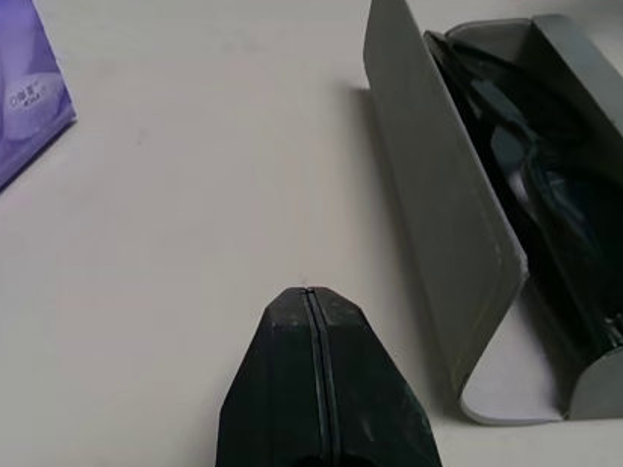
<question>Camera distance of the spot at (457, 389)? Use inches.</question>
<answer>The range from the camera to the spot at (457, 389) is 5.0 in.</answer>
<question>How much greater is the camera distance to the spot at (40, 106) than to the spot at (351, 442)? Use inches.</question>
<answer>The depth of the spot at (40, 106) exceeds that of the spot at (351, 442) by 5.4 in.</answer>
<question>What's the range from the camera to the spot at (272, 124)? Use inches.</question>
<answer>The distance from the camera to the spot at (272, 124) is 9.1 in.</answer>
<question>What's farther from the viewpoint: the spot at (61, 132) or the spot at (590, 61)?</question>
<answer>Between the spot at (61, 132) and the spot at (590, 61), the more distant from the lens is the spot at (61, 132).</answer>
